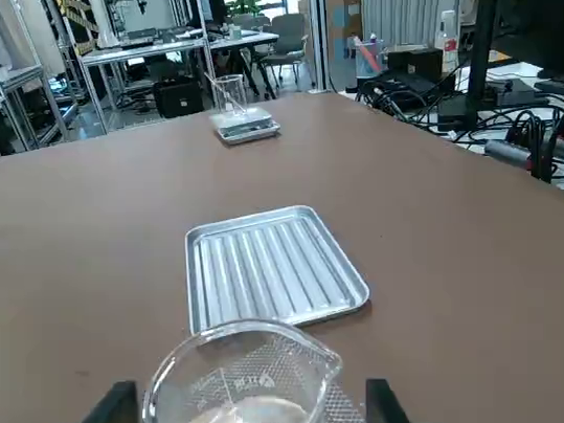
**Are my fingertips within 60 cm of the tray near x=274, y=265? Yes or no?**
yes

